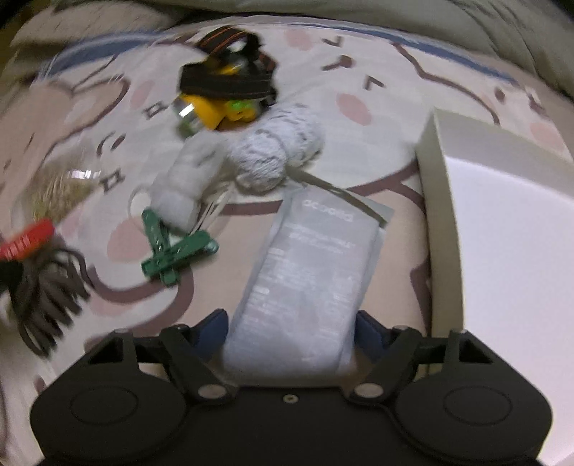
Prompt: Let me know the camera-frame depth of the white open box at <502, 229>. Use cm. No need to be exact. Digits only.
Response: 18

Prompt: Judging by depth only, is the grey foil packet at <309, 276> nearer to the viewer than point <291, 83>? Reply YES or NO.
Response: YES.

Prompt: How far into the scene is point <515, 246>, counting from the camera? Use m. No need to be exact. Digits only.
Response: 0.18

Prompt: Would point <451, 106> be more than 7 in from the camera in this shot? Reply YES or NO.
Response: YES.

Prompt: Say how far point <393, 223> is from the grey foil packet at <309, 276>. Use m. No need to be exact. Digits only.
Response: 0.09

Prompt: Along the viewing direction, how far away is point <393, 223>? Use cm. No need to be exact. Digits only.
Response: 19

